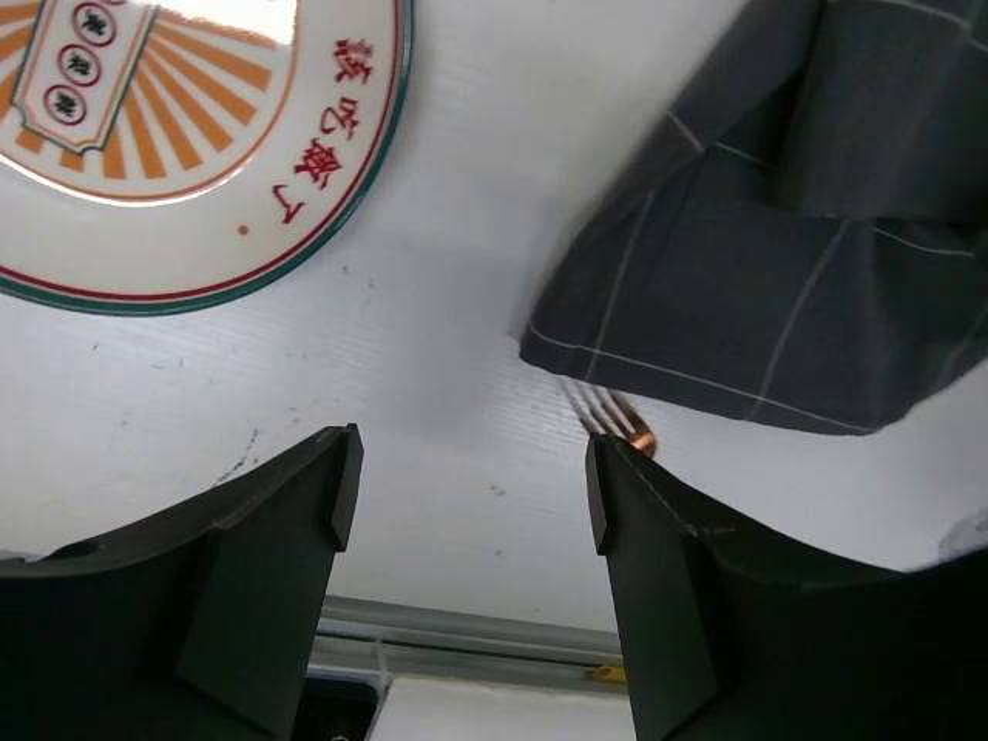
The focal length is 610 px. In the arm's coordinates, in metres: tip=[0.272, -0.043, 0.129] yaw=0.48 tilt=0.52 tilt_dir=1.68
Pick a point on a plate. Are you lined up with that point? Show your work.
Plate: at (155, 155)
Going straight down, the gripper lands at: (425, 306)
Offset right in the picture ~ -0.094 m
Offset up in the picture ~ 0.061 m
Picture right, in the arm's axes = (cos(yaw), sin(yaw)) = (cos(0.48), sin(0.48)) = (0.887, 0.462)
Picture up, in the arm's axes = (-sin(yaw), cos(yaw)) = (-0.462, 0.887)
Move = offset right * picture right + offset up * picture up = -0.094 * (0.887, 0.462) + 0.061 * (-0.462, 0.887) = (-0.112, 0.011) m
Goal = tip + move = (0.272, -0.043) + (-0.112, 0.011) = (0.160, -0.032) m
Length of the move = sqrt((-0.112)**2 + 0.011**2) = 0.113 m
Lined up (within 0.02 m)? 0.113 >= 0.02, so no
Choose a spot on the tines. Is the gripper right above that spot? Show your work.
Tines: at (616, 414)
Going straight down, the gripper lands at: (425, 306)
Offset right in the picture ~ 0.090 m
Offset up in the picture ~ -0.059 m
Picture right, in the arm's axes = (cos(yaw), sin(yaw)) = (cos(0.48), sin(0.48)) = (0.887, 0.462)
Picture up, in the arm's axes = (-sin(yaw), cos(yaw)) = (-0.462, 0.887)
Move = offset right * picture right + offset up * picture up = 0.090 * (0.887, 0.462) + (-0.059) * (-0.462, 0.887) = (0.107, -0.011) m
Goal = tip + move = (0.272, -0.043) + (0.107, -0.011) = (0.379, -0.054) m
Length of the move = sqrt(0.107**2 + (-0.011)**2) = 0.108 m
Lined up (within 0.02 m)? 0.108 >= 0.02, so no
